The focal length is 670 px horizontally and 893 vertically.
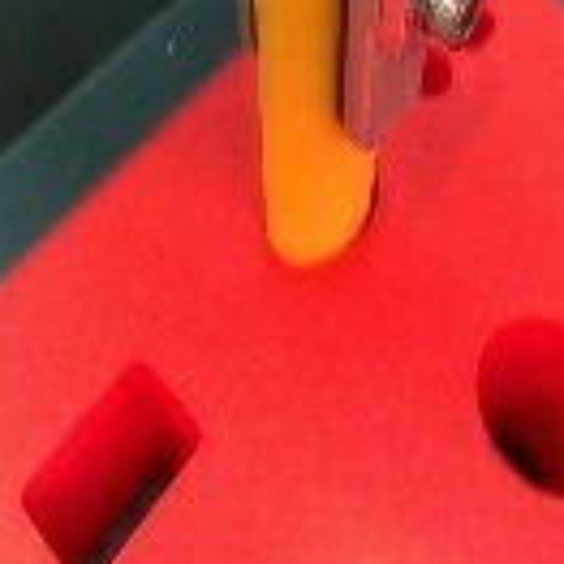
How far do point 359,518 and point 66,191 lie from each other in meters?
0.156

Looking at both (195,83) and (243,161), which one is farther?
(195,83)

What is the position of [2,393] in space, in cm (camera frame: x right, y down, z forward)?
(-6.6, 2.0, 16.1)

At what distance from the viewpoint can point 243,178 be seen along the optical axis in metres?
0.190

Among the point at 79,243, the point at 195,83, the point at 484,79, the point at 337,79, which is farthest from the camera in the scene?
the point at 195,83

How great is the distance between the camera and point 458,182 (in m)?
0.191

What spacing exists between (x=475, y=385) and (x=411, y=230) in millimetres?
37

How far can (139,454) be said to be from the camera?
0.186 m

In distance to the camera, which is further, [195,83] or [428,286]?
[195,83]

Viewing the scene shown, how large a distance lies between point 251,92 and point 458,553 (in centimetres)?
11.5

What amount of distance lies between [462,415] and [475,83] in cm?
8.8

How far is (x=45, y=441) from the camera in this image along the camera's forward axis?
156 millimetres

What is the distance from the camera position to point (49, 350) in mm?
166

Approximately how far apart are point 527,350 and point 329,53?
3.44 inches

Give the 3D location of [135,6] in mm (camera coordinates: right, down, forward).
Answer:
(-64, -90, 287)

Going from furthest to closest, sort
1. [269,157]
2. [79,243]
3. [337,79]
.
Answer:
[79,243] → [269,157] → [337,79]

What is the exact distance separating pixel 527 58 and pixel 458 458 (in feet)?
0.362

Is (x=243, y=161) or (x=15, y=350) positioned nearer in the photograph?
(x=15, y=350)

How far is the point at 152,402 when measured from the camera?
175mm

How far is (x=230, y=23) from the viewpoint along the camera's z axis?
29.5 centimetres

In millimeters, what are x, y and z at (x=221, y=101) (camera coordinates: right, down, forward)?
(-18, -42, 204)

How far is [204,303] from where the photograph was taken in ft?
0.566

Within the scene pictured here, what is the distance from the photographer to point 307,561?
0.477 ft
